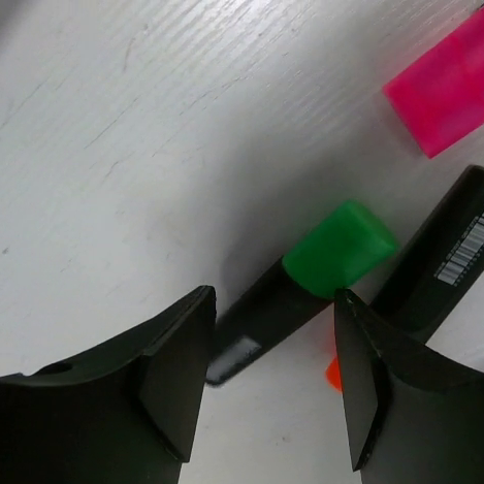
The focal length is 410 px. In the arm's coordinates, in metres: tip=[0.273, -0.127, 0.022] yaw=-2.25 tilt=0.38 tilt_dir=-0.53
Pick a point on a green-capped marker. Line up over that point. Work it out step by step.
Green-capped marker: at (339, 246)
Spot straight below the gripper: (272, 296)
Error right in the picture ≈ 0.022 m
Error up in the picture ≈ 0.022 m
Picture right, in the arm's axes = (cos(yaw), sin(yaw)) = (cos(-2.25), sin(-2.25)) = (-0.628, -0.778)
Picture up, in the arm's axes = (-sin(yaw), cos(yaw)) = (0.778, -0.628)
Move = error right × picture right + error up × picture up = 0.022 × (-0.628, -0.778) + 0.022 × (0.778, -0.628) = (0.003, -0.031) m
New position = tip + move = (0.273, -0.127) + (0.003, -0.031) = (0.276, -0.158) m
Distance to move = √(0.003² + (-0.031)²) = 0.031 m
Lined up before moving (within 0.02 m)? 0.031 ≥ 0.02, so no
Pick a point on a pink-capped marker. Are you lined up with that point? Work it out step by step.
Pink-capped marker: at (460, 77)
Spot straight below the gripper: (272, 296)
Error right in the picture ≈ 0.051 m
Error up in the picture ≈ 0.076 m
Picture right, in the arm's axes = (cos(yaw), sin(yaw)) = (cos(-2.25), sin(-2.25)) = (-0.628, -0.778)
Picture up, in the arm's axes = (-sin(yaw), cos(yaw)) = (0.778, -0.628)
Move = error right × picture right + error up × picture up = 0.051 × (-0.628, -0.778) + 0.076 × (0.778, -0.628) = (0.027, -0.087) m
New position = tip + move = (0.273, -0.127) + (0.027, -0.087) = (0.300, -0.214) m
Distance to move = √(0.027² + (-0.087)²) = 0.091 m
Lined up (within 0.02 m)? 0.091 ≥ 0.02, so no
